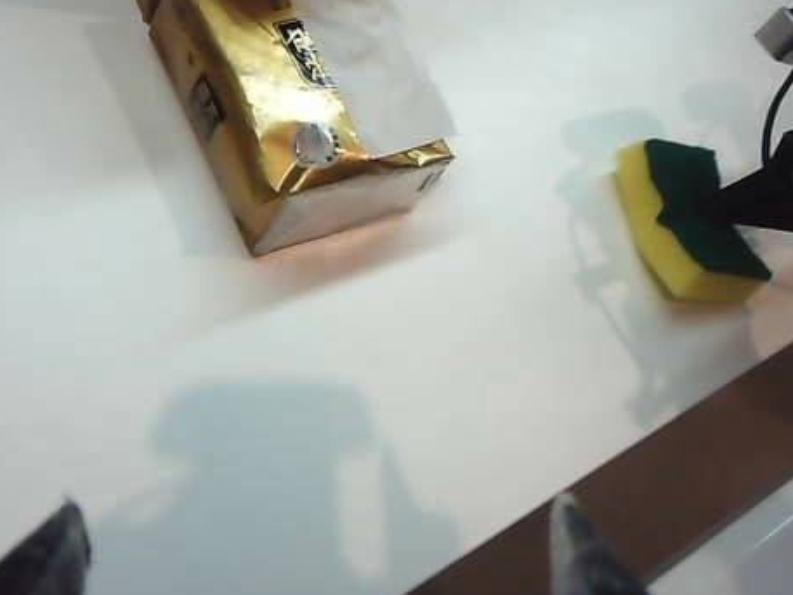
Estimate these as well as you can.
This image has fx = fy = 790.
- After trading the spots of the tissue pack and the sponge, which way would the sponge have moved in the picture, left or right?
= left
- If the tissue pack slides left in the image, does the sideways gap between it and the sponge get smaller?
= no
- Moving your eyes upward from the bottom of the picture, which do you hit first: the sponge or the tissue pack?
= the sponge
